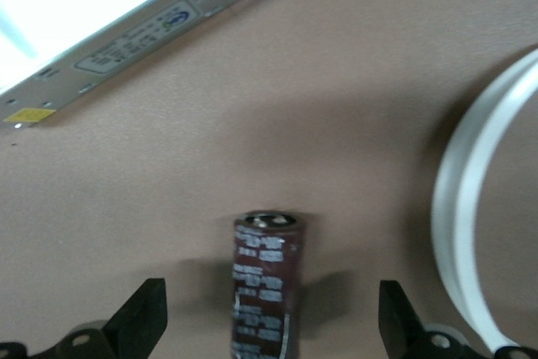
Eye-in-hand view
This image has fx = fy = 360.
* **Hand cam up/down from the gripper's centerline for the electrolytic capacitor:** up
